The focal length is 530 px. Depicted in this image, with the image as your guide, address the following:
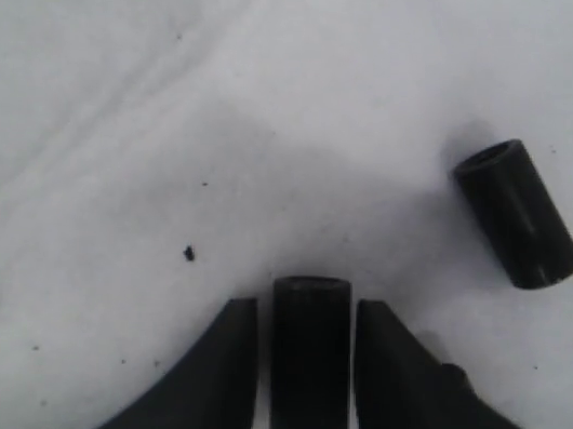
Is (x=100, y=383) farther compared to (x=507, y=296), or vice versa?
(x=507, y=296)

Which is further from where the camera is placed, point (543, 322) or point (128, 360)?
point (543, 322)

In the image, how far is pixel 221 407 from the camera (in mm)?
79

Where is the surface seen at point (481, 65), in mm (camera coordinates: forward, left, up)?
(143, -53, 41)

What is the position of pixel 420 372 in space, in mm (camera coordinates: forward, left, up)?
(86, -21, -25)

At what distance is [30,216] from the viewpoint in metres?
0.119

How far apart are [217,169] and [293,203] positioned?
0.020m

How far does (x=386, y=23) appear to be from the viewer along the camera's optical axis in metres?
0.136

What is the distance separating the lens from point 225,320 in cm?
10.4

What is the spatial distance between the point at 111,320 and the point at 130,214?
0.024m

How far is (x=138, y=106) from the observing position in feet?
0.404

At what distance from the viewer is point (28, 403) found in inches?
4.74

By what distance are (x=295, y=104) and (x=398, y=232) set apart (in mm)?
43

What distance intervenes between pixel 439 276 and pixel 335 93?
0.184 ft

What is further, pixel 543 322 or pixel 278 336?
pixel 543 322

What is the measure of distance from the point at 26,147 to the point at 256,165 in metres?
0.050

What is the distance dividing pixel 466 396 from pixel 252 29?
93 millimetres

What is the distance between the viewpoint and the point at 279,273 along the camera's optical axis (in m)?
0.132

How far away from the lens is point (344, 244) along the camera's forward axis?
0.136 meters

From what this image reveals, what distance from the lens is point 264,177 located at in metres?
0.131

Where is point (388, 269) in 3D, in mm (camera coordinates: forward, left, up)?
(139, -27, -14)
